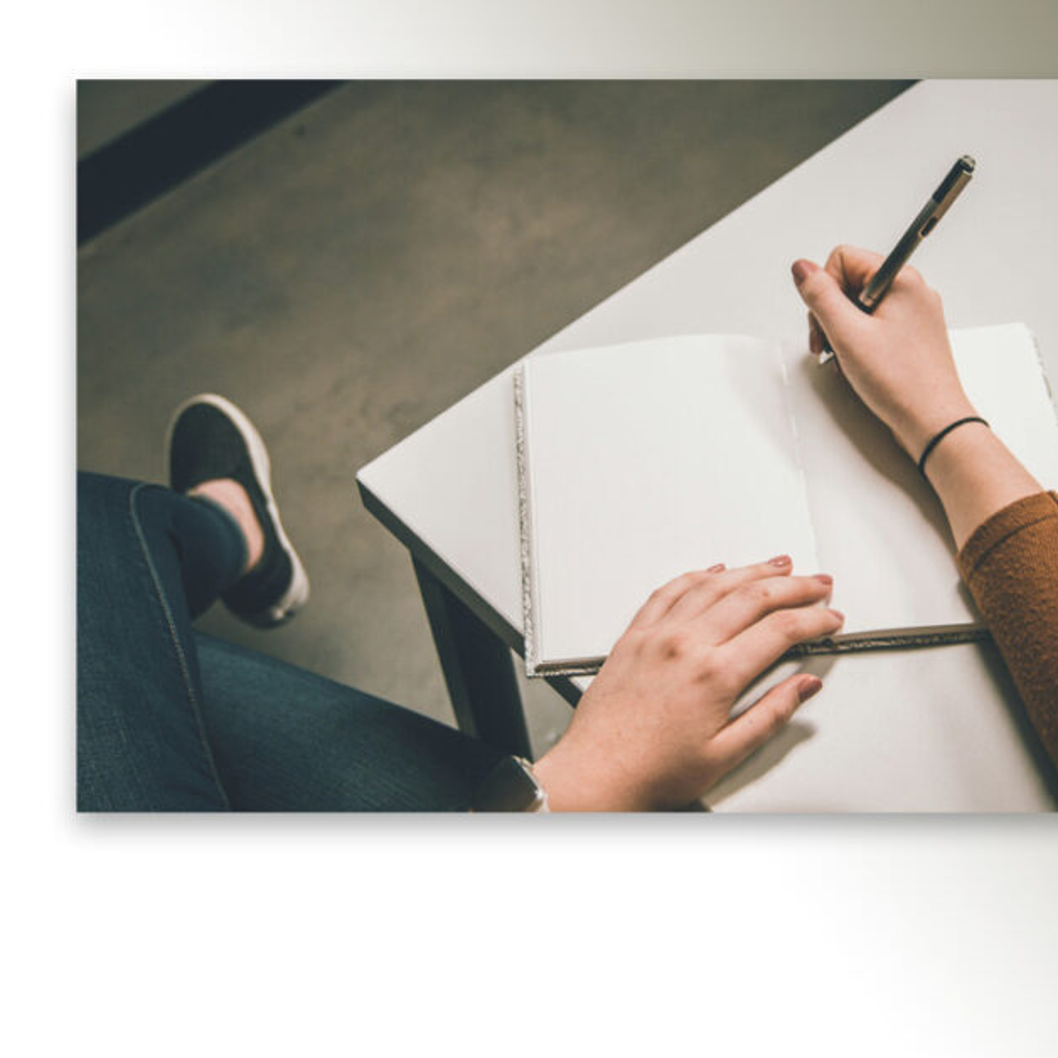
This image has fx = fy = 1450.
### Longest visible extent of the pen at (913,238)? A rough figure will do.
5 inches

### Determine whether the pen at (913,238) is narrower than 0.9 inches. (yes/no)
yes

